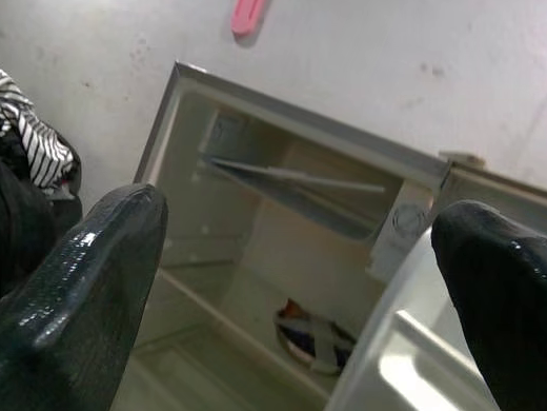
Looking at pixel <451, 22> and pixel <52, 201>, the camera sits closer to pixel <451, 22>.
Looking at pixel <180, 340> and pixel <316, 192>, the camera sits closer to pixel <316, 192>.
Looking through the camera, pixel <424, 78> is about 873 millimetres away.
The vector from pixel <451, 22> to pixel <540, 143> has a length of 297 millimetres.
